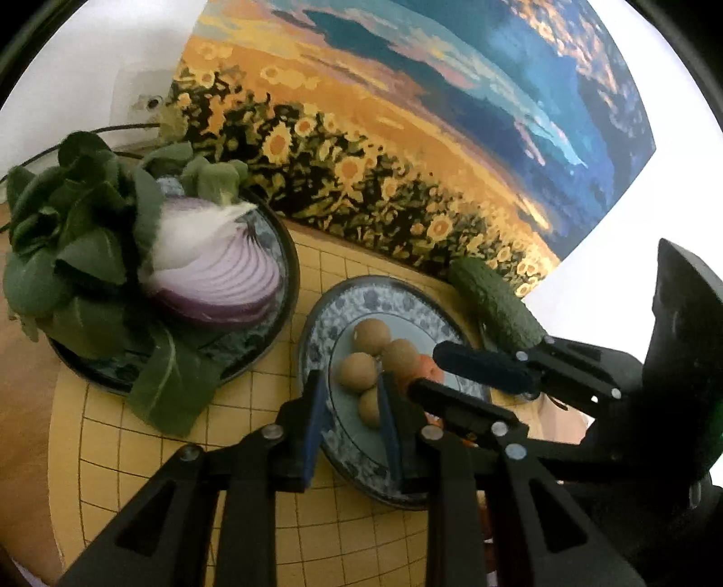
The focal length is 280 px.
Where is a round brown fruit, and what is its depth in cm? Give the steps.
Position in the image: (373, 335)
Edge pixels: (354, 337), (390, 337)
Size in the image = 390 - 354 = 36 px
Real size ≈ 2.4 cm
Distance = focal length * real size / size in the image = 280 * 2.4 / 36 = 18.7 cm
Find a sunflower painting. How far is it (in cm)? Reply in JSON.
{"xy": [428, 133], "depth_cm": 18.4}
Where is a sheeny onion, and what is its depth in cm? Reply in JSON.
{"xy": [232, 284], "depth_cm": 11.0}
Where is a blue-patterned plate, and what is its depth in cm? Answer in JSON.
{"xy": [412, 316], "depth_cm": 23.4}
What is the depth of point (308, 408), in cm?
9.2
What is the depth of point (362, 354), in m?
0.163
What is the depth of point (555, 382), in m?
0.113
